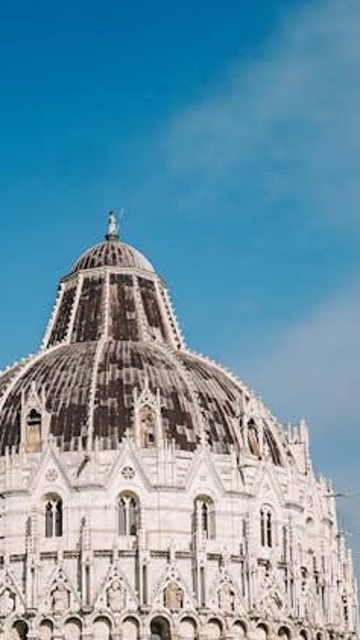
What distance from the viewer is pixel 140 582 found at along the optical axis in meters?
65.6

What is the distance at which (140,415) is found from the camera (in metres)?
70.2

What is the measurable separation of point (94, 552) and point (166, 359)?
1282 centimetres

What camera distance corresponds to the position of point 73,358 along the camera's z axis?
246 feet

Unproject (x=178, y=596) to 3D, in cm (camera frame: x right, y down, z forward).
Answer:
(-5, 1282, 6564)

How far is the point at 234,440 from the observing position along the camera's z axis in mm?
72290

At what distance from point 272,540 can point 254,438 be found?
5.52 meters

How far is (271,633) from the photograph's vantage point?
6658cm

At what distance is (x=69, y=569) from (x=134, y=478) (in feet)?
17.8

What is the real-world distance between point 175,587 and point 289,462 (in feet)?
40.5

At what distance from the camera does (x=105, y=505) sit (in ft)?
222

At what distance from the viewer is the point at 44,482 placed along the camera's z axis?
6840 cm

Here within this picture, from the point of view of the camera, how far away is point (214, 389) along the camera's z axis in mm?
75218

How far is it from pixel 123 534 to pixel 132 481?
2.59 m

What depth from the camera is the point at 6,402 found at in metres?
73.4

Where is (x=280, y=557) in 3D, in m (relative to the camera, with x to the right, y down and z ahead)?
(4.97, 11.71, 70.27)

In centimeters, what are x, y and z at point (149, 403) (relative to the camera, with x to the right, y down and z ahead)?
(-149, 413, 7055)

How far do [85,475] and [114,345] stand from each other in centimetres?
955
